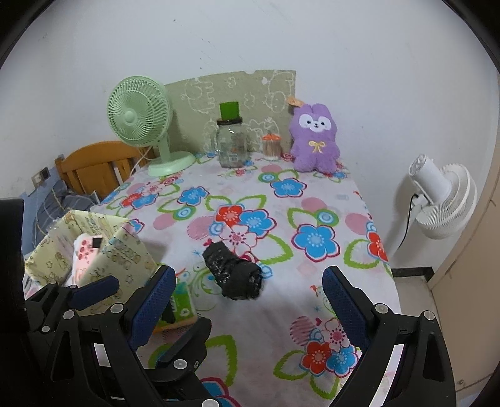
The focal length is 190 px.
The black plastic-wrapped roll measures 4 cm across.
The distance from the camera to the black plastic-wrapped roll is 21 cm.
Between the flowered cloth and the purple plush rabbit, the greater distance from the camera belongs to the purple plush rabbit.
The camera is separated from the green desk fan by 38 cm.
